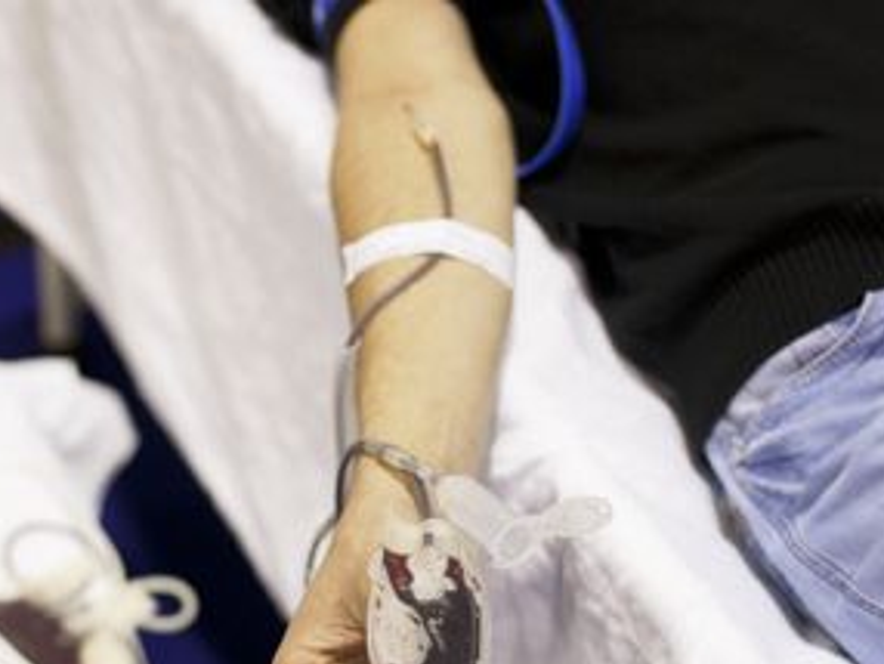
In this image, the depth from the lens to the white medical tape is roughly 1.3 metres.
